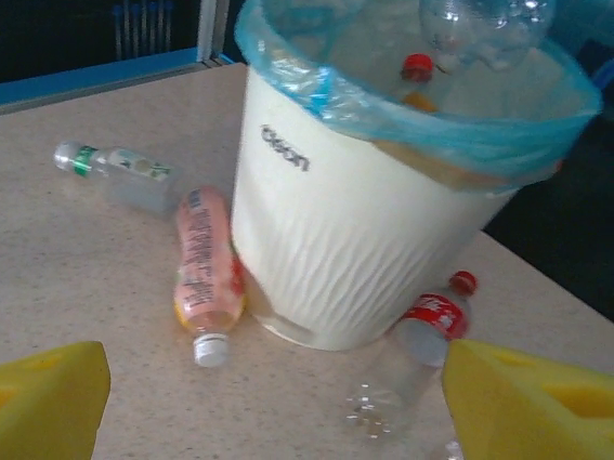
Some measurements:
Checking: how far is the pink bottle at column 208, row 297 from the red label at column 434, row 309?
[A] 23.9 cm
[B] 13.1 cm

[A] 23.9 cm

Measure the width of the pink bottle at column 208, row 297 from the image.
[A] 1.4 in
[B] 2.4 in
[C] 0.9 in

[B] 2.4 in

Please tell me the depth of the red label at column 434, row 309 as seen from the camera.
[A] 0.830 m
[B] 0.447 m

[B] 0.447 m

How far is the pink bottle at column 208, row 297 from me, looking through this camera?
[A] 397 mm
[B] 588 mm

[A] 397 mm

